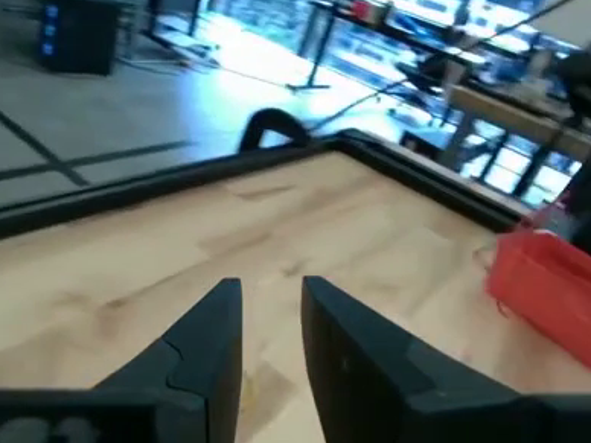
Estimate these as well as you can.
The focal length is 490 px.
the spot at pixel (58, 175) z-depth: 202.4 cm.
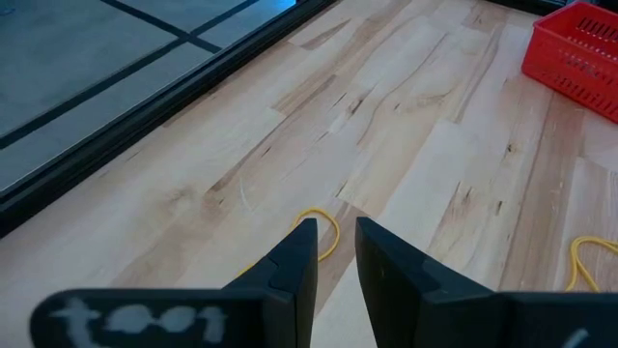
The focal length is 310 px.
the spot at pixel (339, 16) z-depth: 45.7 cm.
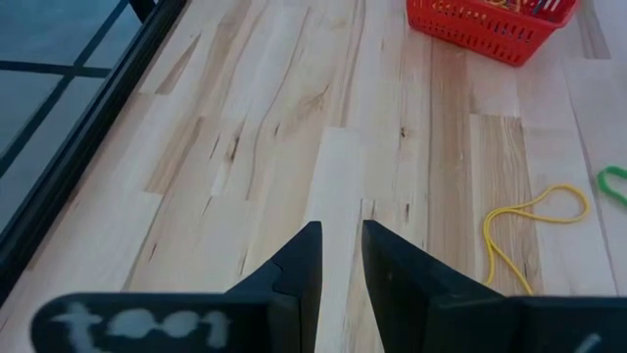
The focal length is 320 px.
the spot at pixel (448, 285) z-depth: 6.3 cm.
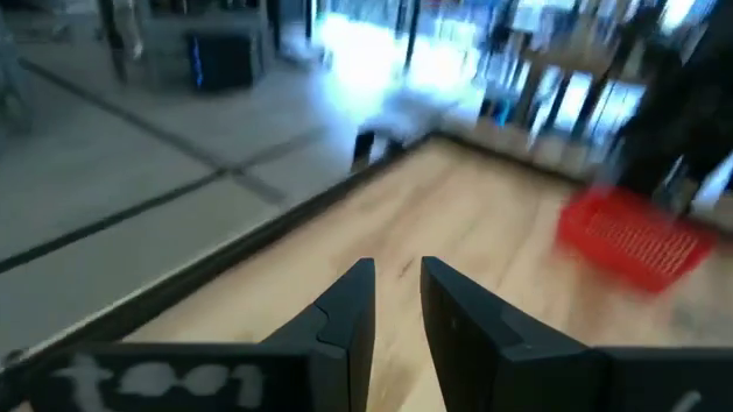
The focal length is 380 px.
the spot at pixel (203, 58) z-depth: 311.0 cm.
